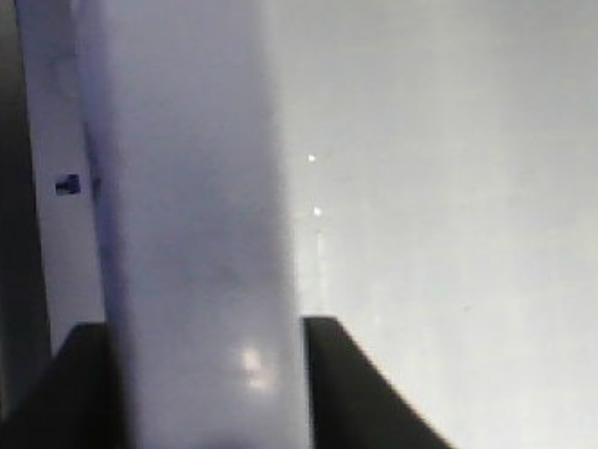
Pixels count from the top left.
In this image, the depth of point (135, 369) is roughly 92 mm.
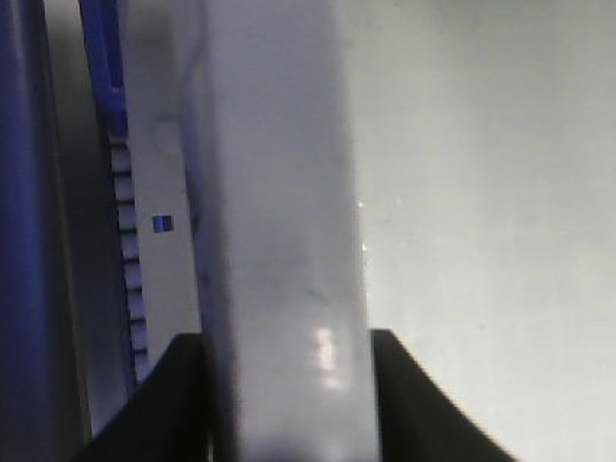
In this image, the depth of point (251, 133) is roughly 86 mm.
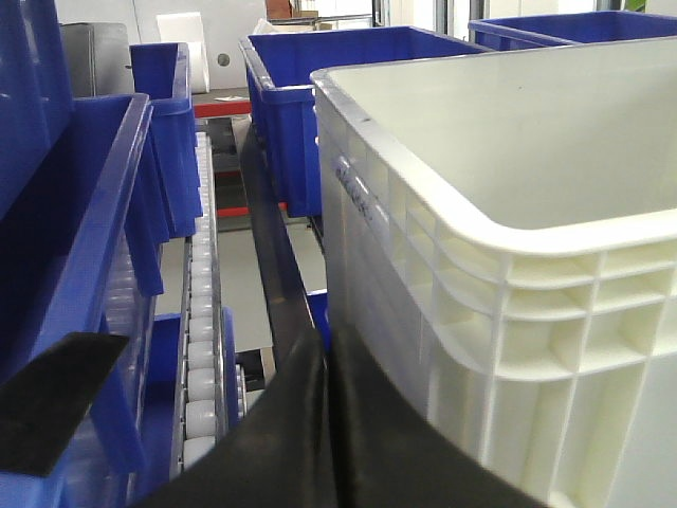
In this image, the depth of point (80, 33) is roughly 772 mm.
